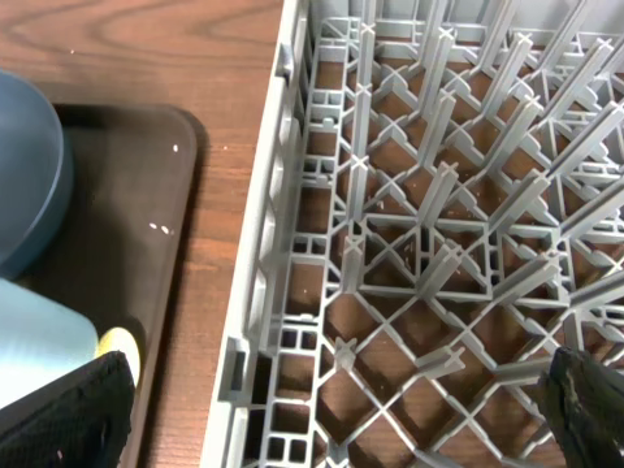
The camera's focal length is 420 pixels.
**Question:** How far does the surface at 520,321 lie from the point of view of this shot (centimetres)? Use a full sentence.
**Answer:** The estimated depth of the surface at 520,321 from the camera is 28.3 cm.

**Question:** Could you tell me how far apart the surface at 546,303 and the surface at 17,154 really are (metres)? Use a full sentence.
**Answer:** The distance separating the surface at 546,303 and the surface at 17,154 is roughly 0.435 m.

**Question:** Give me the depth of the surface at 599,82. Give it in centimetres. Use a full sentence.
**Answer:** The camera sees the surface at 599,82 at a depth of 35.3 cm.

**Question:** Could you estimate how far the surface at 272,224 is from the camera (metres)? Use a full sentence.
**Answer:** The distance from the camera to the surface at 272,224 is 0.261 m.

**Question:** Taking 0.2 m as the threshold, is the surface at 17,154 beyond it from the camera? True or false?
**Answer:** True

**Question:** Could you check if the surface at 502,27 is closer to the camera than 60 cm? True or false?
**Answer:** True

